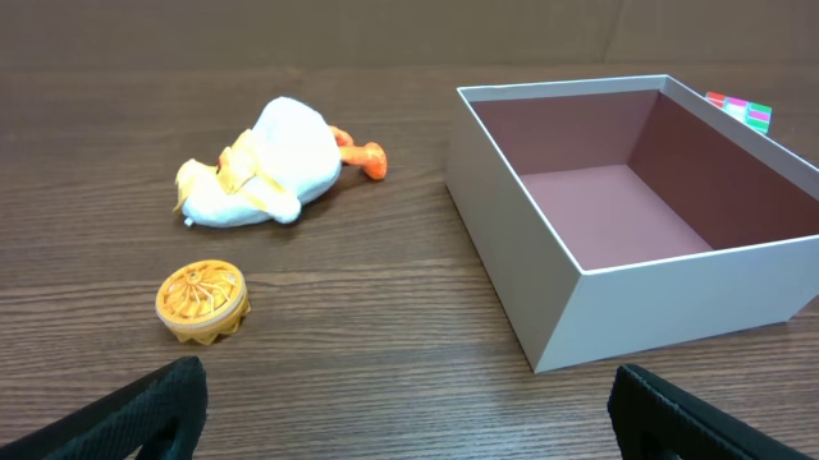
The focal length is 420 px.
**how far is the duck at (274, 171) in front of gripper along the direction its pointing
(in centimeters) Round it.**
Looks like 22 cm.

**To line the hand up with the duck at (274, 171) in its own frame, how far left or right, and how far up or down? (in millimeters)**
It's 99 mm left and 22 mm down in the gripper's frame.

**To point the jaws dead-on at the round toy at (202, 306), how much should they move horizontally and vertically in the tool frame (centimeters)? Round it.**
Shift 12 cm left and 7 cm down.

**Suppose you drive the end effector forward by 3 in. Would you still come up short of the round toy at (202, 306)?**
yep

